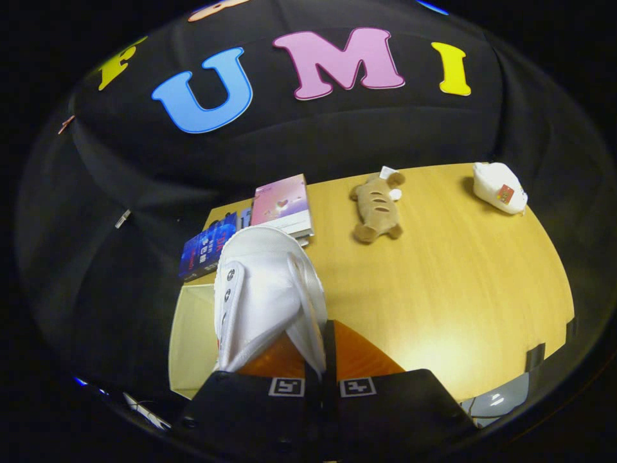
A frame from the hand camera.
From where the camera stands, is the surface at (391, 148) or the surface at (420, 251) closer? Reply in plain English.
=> Looking at the surface at (391, 148) and the surface at (420, 251), what sits nearer the lens is the surface at (420, 251).
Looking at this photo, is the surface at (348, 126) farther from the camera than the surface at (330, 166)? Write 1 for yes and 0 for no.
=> 0
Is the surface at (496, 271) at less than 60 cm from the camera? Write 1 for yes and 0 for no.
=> 1
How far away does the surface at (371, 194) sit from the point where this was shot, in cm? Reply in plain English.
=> In camera coordinates, the surface at (371, 194) has a depth of 52.6 cm.
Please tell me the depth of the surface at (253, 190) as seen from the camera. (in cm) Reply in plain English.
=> The surface at (253, 190) lies at roughly 81.3 cm from the camera.
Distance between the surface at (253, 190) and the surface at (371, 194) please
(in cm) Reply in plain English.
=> The distance of the surface at (253, 190) from the surface at (371, 194) is about 48.5 cm.
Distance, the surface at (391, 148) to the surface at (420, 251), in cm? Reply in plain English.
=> The distance from the surface at (391, 148) to the surface at (420, 251) is 45.9 cm.
